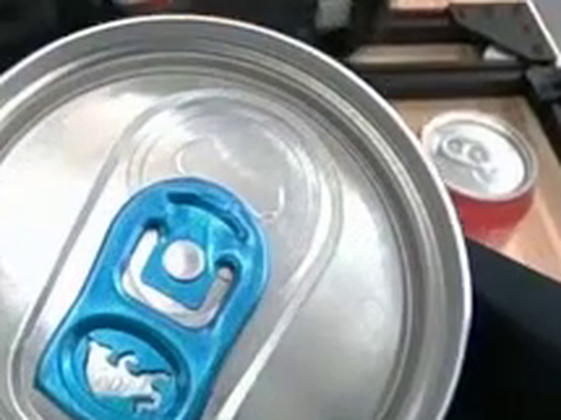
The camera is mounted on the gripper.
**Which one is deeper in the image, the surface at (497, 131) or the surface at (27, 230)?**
the surface at (497, 131)

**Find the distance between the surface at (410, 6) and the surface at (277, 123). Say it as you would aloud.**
sixty-three centimetres

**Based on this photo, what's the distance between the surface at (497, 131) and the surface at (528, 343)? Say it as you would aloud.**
thirty-nine centimetres

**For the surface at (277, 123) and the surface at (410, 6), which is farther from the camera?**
the surface at (410, 6)

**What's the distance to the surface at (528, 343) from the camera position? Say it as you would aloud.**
eight centimetres

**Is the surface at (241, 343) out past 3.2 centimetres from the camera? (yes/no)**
yes

